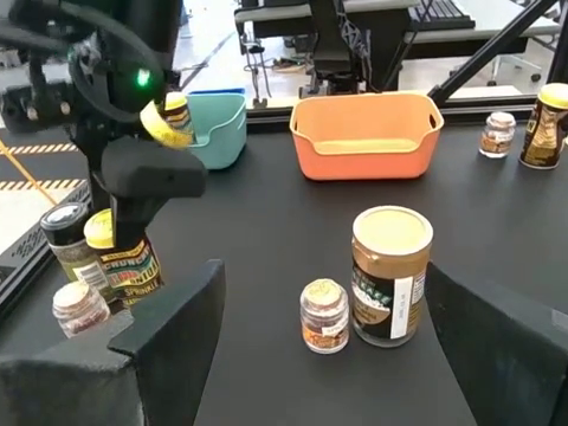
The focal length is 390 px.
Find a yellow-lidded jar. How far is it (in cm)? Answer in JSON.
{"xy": [133, 265], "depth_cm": 34.9}
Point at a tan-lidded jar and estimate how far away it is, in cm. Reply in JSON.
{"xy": [393, 231], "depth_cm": 29.0}
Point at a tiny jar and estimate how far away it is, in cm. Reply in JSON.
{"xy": [324, 307], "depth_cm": 30.8}
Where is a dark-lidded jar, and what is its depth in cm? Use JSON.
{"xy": [62, 223], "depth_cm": 34.9}
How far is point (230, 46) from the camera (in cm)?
415.8
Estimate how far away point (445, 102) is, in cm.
70.9
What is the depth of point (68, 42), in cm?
23.4
